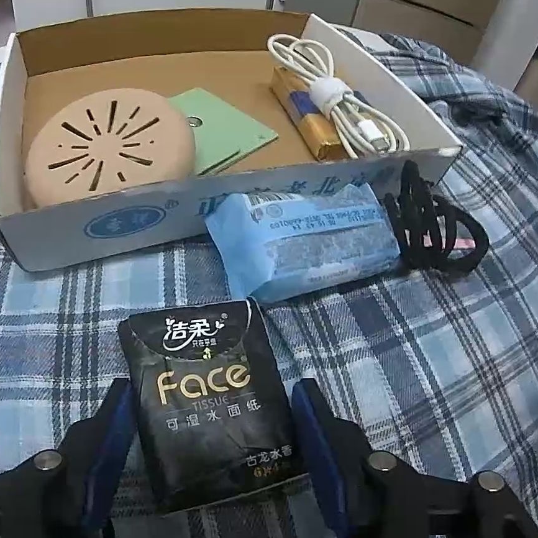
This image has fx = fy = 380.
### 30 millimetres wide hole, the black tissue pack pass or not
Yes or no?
no

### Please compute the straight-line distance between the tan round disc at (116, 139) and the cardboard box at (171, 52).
about 148 millimetres

